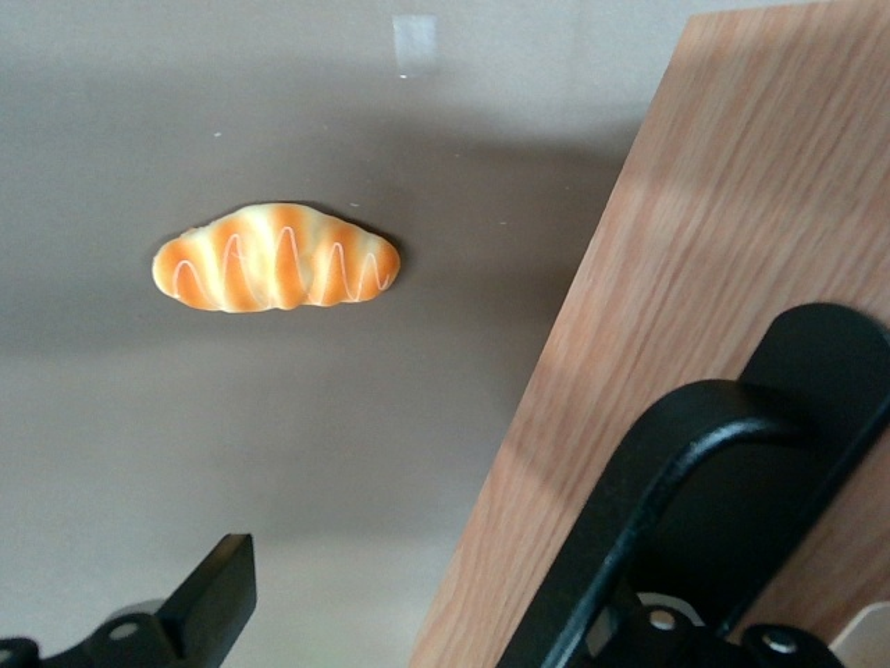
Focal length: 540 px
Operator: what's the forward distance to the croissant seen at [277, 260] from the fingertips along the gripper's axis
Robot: The croissant seen at [277, 260]: 145 millimetres.
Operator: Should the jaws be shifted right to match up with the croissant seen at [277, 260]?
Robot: nope
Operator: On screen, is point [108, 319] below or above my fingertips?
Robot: Point [108, 319] appears above the fingertips in the picture.
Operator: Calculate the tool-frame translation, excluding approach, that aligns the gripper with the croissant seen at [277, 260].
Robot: Move the gripper 81 millimetres left and 74 millimetres up.
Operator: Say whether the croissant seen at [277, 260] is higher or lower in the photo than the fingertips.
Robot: In the photo, the croissant seen at [277, 260] appears higher than the fingertips.
